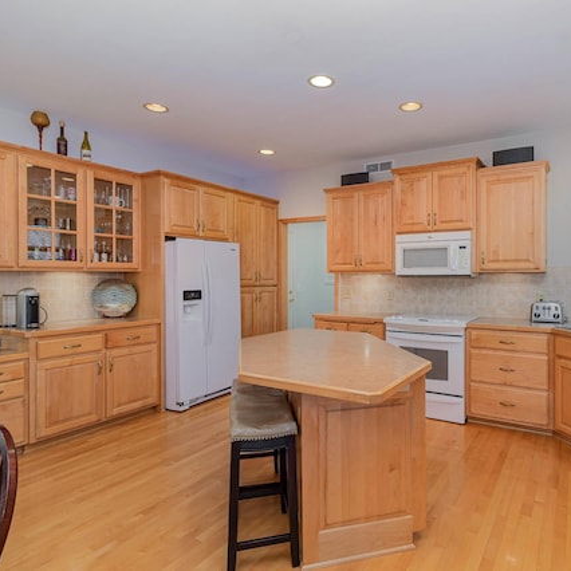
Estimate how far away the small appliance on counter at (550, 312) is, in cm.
367.4
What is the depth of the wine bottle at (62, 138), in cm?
353.7
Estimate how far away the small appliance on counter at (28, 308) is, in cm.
334.8
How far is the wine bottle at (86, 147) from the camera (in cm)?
373.2
